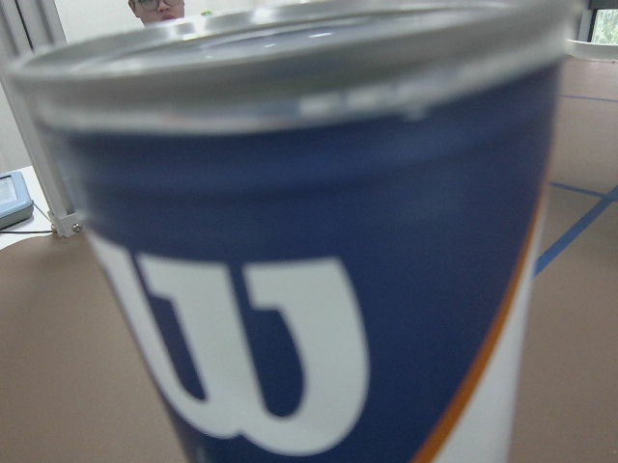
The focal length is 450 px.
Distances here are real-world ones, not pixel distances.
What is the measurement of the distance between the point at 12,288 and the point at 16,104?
0.167 m

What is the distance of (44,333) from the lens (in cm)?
34.3

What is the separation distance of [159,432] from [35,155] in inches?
12.21

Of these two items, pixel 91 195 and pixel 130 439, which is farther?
pixel 130 439

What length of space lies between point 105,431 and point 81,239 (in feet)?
0.862

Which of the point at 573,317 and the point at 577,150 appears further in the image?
the point at 577,150

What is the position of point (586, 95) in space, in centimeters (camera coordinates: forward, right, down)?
(80.6, 50.1, -25.0)

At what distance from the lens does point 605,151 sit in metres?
0.569

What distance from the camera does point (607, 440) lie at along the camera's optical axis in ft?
0.755

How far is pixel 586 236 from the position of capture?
0.399m

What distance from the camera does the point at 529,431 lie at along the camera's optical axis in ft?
0.781

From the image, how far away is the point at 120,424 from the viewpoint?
264 mm

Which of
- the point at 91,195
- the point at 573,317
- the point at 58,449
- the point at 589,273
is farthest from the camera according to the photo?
the point at 589,273

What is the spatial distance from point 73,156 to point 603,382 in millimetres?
314

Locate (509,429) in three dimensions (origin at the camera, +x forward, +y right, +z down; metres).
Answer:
(0.240, 0.108, 0.106)

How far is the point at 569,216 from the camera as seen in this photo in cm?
43.4

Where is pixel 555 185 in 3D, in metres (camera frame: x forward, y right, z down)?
(0.496, 0.273, -0.053)

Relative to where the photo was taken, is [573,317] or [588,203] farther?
[588,203]

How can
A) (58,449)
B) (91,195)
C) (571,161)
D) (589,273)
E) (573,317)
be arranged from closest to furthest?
(91,195) → (58,449) → (573,317) → (589,273) → (571,161)

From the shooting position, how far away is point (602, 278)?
13.65 inches

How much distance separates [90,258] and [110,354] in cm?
14.9

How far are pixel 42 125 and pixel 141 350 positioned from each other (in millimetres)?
231

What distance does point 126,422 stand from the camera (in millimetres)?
265
